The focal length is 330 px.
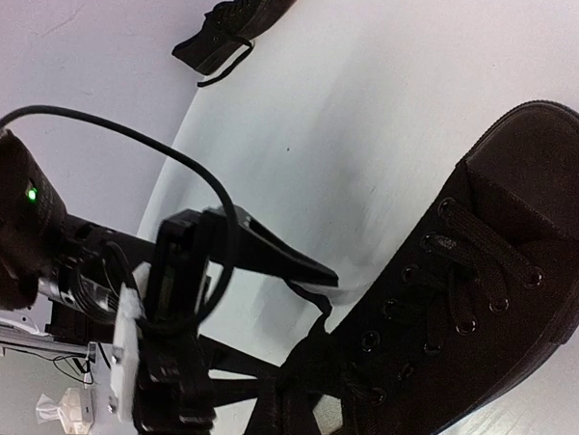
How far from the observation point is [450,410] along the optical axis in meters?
0.11

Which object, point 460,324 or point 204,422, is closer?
point 204,422

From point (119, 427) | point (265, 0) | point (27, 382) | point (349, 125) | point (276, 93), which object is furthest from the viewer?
point (27, 382)

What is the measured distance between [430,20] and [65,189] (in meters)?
0.62

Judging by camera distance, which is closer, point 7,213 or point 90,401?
point 7,213

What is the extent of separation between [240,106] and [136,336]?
0.35 m

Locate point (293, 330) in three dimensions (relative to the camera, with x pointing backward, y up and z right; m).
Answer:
(-0.241, -0.085, 0.003)

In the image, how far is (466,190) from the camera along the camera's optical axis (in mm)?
124

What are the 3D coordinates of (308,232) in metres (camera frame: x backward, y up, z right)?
(-0.255, -0.012, 0.015)

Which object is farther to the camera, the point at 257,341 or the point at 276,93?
the point at 276,93

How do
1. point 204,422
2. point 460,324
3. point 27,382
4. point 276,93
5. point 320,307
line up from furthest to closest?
point 27,382, point 276,93, point 320,307, point 460,324, point 204,422

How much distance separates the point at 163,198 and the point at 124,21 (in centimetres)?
31.8

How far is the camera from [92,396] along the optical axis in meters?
0.65

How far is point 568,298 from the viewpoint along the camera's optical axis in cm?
9.0

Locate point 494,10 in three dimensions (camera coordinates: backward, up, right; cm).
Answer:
(-16.8, 14.3, 14.2)

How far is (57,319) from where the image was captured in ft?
1.26

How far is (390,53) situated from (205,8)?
0.43m

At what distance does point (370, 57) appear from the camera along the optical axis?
25.0cm

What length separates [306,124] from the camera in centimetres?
29.1

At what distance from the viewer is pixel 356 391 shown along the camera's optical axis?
0.403ft

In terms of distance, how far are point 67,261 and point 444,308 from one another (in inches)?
7.53

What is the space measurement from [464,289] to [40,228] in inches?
7.40

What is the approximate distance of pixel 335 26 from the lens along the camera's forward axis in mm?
297
